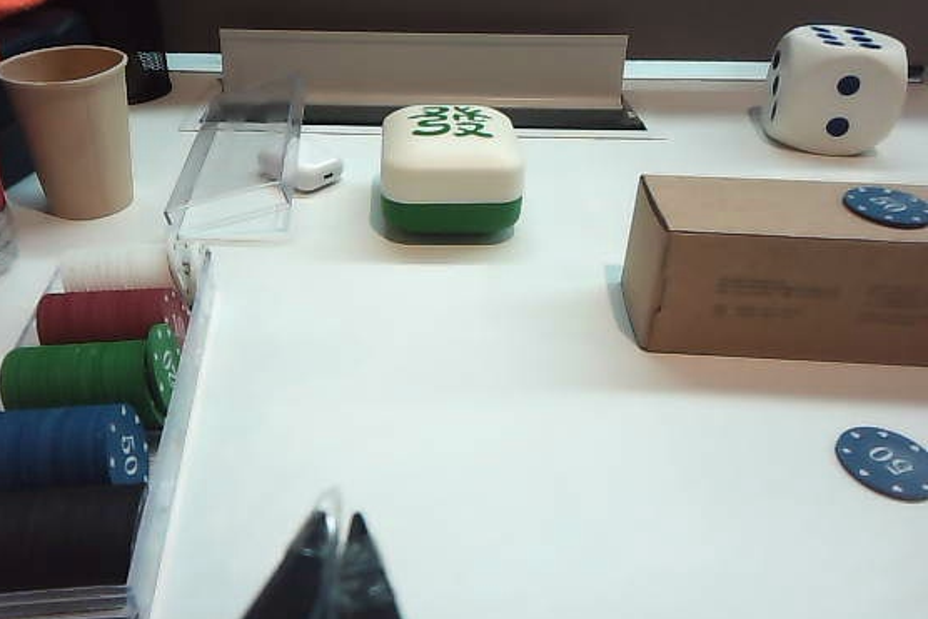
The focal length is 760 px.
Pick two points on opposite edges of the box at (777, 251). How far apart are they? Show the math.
Real size ~ 8.8 cm
Edges: (773, 355), (780, 180)
Apparent size = sqrt((780 - 773)**2 + (355 - 180)**2) = 175 px
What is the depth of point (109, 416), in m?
0.274
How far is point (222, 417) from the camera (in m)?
0.331
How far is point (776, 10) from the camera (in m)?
0.712
